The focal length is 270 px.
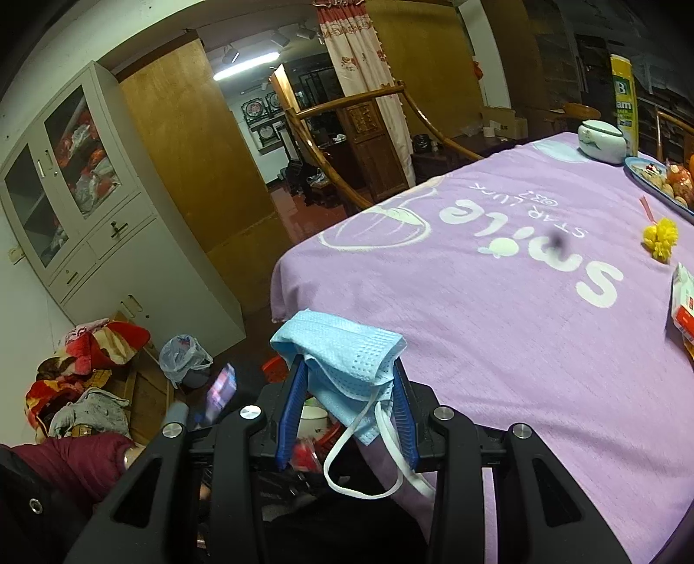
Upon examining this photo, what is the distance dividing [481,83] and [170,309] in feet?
9.876

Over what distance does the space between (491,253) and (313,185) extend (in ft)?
11.019

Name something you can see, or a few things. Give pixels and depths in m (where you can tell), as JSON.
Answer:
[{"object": "packet", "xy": [683, 300]}, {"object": "yellow flower", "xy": [662, 237]}, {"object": "red basket", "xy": [273, 367], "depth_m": 0.489}, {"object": "purple tablecloth", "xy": [499, 326], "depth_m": 0.181}, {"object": "blue face mask", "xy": [343, 352], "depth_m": 0.105}, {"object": "white jar", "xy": [601, 141]}]

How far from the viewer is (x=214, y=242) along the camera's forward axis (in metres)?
1.478

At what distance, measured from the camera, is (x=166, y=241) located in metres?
1.003

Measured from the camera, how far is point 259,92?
3704mm

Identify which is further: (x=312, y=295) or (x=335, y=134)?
(x=335, y=134)

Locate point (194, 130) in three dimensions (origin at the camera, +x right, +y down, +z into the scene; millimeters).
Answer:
(-865, -920, 1101)

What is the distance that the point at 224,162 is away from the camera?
128.5 cm

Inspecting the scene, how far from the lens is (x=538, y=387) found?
134 mm

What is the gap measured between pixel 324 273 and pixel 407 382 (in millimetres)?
209

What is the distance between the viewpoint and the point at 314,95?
3033 millimetres

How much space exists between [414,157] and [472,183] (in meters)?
1.621

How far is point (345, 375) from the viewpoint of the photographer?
3.98 inches

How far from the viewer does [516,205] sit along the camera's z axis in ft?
0.957

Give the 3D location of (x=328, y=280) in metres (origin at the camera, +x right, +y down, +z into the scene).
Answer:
(-0.021, -0.015, 0.275)

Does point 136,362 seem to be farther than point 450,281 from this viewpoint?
Yes

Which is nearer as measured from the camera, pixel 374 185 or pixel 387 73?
pixel 374 185
